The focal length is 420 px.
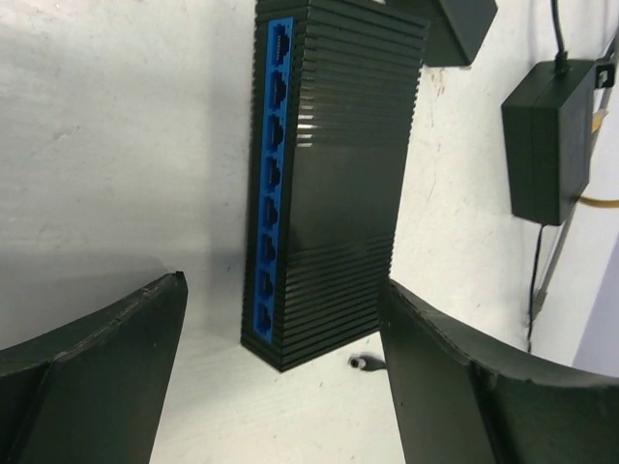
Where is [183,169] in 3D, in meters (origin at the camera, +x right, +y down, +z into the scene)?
(-0.044, -0.021, 0.143)

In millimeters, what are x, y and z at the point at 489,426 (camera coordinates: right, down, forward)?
(27, 29, 63)

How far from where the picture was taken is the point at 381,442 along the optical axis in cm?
30.0

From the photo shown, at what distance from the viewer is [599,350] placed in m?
0.688

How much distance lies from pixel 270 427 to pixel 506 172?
0.807 ft

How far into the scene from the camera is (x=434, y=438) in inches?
3.47

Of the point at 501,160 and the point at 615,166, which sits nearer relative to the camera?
the point at 501,160

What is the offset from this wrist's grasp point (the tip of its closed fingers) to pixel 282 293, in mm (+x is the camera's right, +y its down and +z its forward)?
(1, 4, 6)

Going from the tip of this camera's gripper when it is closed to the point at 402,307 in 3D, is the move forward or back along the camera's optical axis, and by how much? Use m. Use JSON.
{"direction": "back", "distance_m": 0.035}

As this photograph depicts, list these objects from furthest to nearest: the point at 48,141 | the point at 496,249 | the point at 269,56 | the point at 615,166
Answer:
the point at 615,166, the point at 496,249, the point at 269,56, the point at 48,141

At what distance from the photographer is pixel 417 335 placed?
0.100 m

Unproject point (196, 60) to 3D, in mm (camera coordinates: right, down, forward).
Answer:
(-37, -56, 136)

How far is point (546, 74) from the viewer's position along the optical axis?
11.40 inches

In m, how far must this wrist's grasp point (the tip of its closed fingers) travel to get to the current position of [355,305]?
0.049

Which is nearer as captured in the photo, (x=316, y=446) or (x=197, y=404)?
(x=197, y=404)

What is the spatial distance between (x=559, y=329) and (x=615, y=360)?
0.208 m

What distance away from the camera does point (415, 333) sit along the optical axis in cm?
10.3

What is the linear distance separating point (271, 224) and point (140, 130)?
0.055 m

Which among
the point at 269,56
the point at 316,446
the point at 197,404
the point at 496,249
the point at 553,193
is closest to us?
the point at 269,56

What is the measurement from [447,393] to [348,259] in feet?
0.307

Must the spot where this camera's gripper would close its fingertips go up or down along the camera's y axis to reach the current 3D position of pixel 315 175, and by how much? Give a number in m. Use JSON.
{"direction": "up", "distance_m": 0.039}

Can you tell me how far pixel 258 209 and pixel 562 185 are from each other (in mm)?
246

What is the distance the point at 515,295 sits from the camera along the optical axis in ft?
1.338

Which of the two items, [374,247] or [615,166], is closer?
[374,247]

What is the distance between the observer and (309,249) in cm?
15.6

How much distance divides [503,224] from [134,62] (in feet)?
0.998

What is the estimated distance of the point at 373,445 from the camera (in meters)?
0.293
